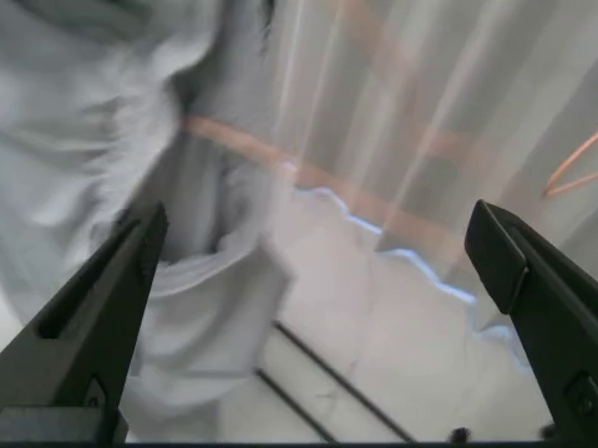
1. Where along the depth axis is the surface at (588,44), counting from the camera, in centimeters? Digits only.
87.4
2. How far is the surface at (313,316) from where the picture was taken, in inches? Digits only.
49.2
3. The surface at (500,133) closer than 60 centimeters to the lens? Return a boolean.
False
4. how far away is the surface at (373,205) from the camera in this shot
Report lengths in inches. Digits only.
58.9
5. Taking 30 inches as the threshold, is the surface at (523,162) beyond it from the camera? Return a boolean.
True
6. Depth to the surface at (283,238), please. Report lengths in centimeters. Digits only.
144.8
